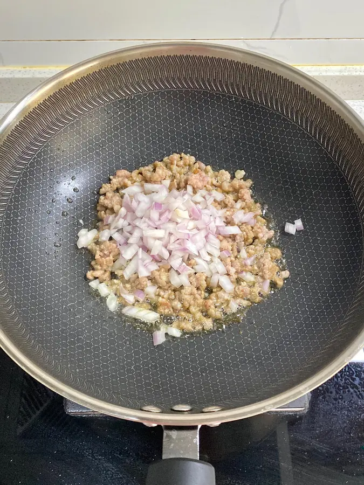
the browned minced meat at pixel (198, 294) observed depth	58.4 cm
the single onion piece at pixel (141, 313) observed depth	58.0 cm
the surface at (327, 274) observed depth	57.7 cm
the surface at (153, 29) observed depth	63.7 cm
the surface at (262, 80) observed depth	59.4 cm
